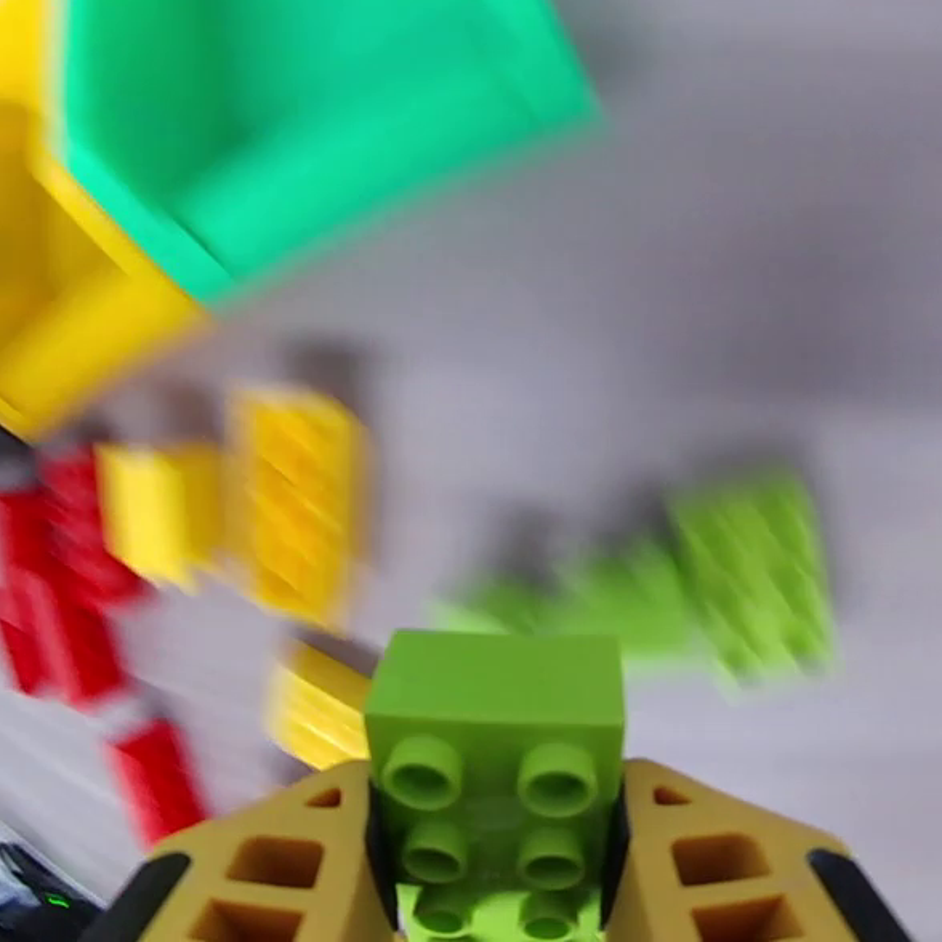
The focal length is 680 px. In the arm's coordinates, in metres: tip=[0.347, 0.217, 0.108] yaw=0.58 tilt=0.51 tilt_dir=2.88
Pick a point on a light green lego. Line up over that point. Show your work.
Light green lego: pixel (492, 731)
Where the gripper would land: (524, 798)
Error right in the image ≈ 0.002 m
Error up in the image ≈ 0.021 m
Image right, in the arm's axes = (cos(yaw), sin(yaw)) = (cos(0.58), sin(0.58)) = (0.836, 0.548)
Image up, in the arm's axes = (-sin(yaw), cos(yaw)) = (-0.548, 0.836)
Move = error right · image right + error up · image up = 0.002 · (0.836, 0.548) + 0.021 · (-0.548, 0.836) = (-0.010, 0.019) m
Goal = tip + move = (0.347, 0.217) + (-0.010, 0.019) = (0.337, 0.236) m
Length of the move = √((-0.010)² + 0.019²) = 0.021 m
Lined up to begin with (within 0.02 m)? 0.021 ≥ 0.02, so no
